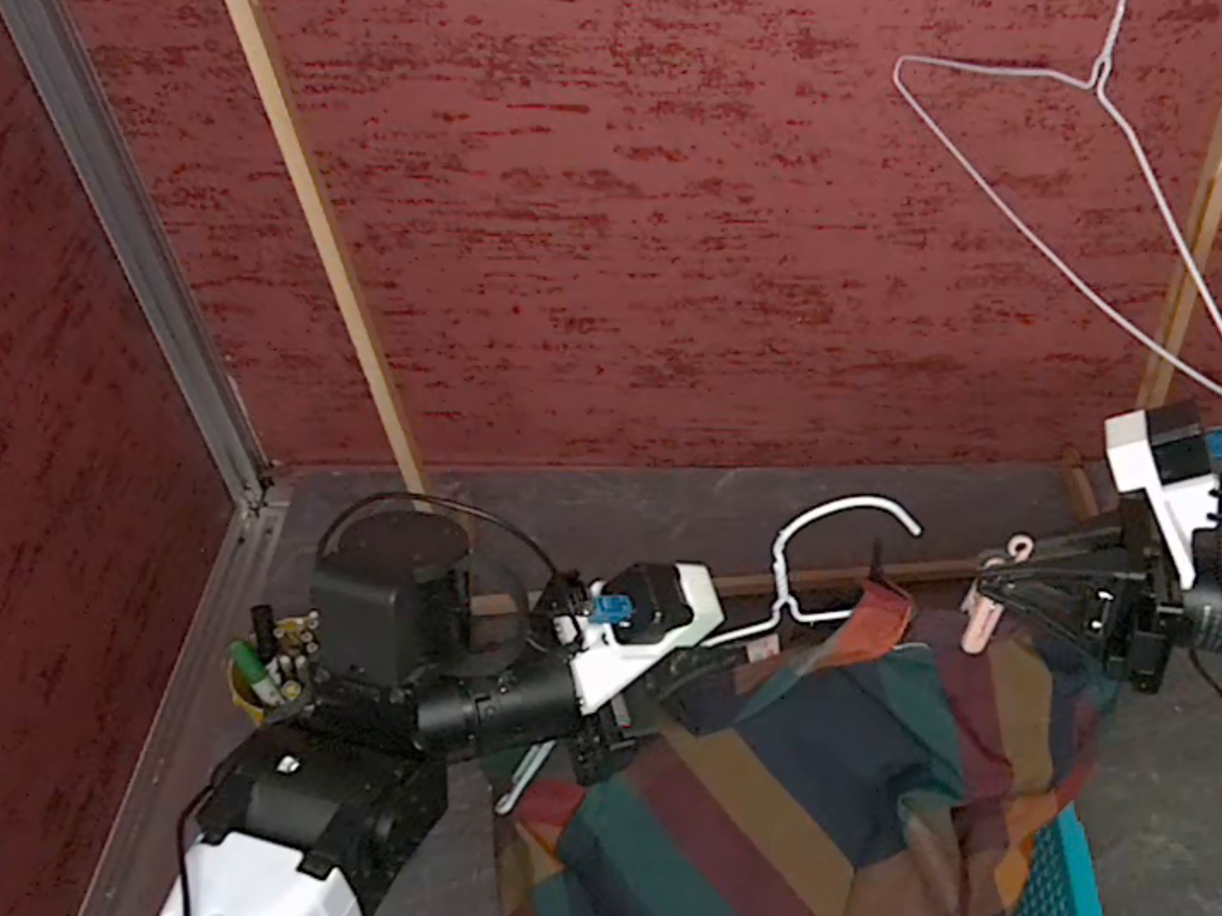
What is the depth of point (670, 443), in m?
1.244
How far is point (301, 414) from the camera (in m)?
1.220
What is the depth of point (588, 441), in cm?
124.5
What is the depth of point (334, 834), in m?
0.507
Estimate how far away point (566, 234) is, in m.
1.050
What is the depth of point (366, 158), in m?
0.999
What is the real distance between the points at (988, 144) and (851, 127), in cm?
10.9
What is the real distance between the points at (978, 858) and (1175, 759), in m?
0.342
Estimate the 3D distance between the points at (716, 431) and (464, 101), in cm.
39.5
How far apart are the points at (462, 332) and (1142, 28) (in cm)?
62.8
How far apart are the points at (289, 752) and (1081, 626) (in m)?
0.404
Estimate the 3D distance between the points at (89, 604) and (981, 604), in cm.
74.1
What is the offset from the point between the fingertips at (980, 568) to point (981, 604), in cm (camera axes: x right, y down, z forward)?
0.2, 2.0, 0.7
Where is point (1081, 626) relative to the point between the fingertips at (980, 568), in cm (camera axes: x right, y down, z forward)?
5.3, 3.2, -1.1
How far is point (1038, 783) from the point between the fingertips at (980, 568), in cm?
14.1
